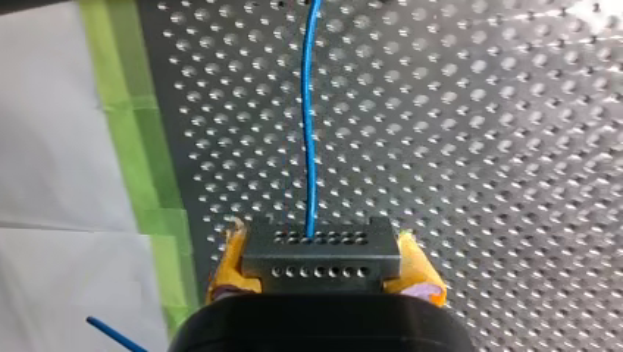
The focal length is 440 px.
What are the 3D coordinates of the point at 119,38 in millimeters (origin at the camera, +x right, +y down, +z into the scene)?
(-155, -120, 357)

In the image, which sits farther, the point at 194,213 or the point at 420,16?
the point at 194,213

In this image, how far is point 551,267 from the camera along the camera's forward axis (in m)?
0.359

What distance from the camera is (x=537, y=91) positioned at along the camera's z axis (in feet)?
1.036

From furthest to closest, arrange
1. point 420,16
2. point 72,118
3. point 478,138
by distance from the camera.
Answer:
point 72,118 → point 478,138 → point 420,16

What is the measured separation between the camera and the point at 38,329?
0.517 m

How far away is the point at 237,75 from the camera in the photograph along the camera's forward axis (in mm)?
349

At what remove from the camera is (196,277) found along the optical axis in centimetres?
42.9

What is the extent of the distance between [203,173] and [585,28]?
306 millimetres

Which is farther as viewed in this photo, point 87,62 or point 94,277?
point 94,277

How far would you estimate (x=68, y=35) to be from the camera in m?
0.364

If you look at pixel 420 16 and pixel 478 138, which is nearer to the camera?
pixel 420 16

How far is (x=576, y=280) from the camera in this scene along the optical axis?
1.192ft

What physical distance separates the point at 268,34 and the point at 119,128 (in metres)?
0.158

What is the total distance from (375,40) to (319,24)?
0.042m

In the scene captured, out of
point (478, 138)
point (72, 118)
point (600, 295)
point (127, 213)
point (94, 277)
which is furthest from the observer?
point (94, 277)

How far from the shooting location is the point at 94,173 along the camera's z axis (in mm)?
408

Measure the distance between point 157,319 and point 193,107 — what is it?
0.757 ft

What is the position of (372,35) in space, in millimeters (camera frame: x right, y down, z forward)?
(43, -110, 320)

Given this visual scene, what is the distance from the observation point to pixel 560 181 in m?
0.333

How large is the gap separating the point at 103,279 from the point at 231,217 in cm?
16.8

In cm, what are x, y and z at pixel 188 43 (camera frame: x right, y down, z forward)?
(-9.8, -11.4, 34.8)

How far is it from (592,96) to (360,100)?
0.526 feet
